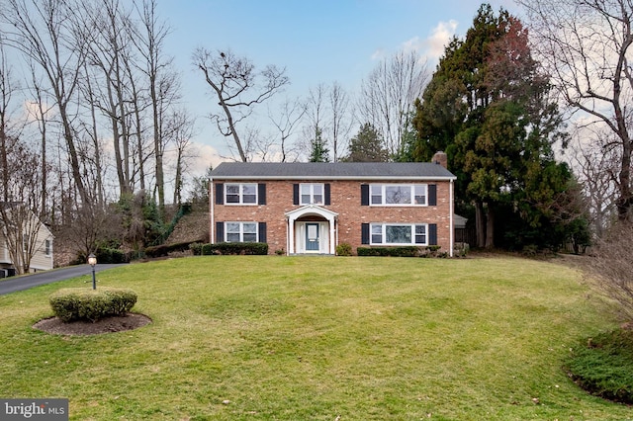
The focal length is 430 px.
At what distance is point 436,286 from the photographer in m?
12.6

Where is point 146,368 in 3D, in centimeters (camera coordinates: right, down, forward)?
(-257, 239, 648)

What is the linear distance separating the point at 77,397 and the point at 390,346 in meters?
5.04

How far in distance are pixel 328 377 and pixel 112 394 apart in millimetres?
3007

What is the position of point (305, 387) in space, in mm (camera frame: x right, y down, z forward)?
(-162, 2528, 6090)

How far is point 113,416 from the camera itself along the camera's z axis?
502 centimetres

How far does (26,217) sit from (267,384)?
19.5 m

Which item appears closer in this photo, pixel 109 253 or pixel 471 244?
pixel 109 253

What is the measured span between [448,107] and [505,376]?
24.2 metres

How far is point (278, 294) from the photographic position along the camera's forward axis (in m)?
11.1

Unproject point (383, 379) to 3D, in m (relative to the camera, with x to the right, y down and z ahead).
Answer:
(1.02, 2.58, 6.51)

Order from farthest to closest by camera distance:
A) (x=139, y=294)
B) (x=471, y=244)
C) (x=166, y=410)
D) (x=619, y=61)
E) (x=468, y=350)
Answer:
(x=471, y=244), (x=619, y=61), (x=139, y=294), (x=468, y=350), (x=166, y=410)

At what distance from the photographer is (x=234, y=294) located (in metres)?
11.0

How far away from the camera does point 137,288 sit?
1205 cm

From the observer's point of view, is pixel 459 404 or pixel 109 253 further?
pixel 109 253

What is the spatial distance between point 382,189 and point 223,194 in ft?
28.7

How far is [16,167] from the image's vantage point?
19.3m

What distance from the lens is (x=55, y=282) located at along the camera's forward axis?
45.7 feet

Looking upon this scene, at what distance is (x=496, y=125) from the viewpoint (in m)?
25.8

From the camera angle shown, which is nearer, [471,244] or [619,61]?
[619,61]

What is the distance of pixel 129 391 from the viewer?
18.7 feet

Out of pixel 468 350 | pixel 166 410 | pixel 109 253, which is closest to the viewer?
pixel 166 410

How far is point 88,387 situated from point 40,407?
24.9 inches
